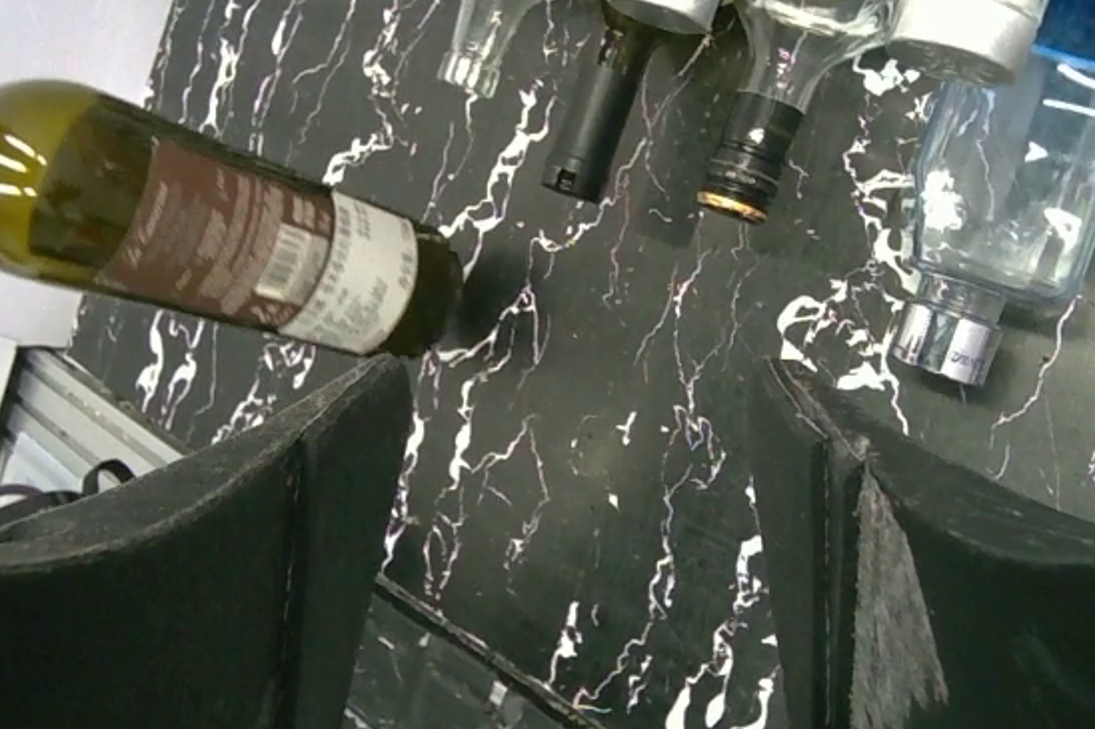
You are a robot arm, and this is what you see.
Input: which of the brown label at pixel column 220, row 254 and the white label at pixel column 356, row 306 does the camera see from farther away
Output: the white label
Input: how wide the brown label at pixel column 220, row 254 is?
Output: roughly 7.4 cm
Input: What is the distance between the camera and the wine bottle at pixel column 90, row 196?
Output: roughly 29.0 cm
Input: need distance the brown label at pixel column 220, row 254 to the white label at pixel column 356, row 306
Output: roughly 6.6 cm
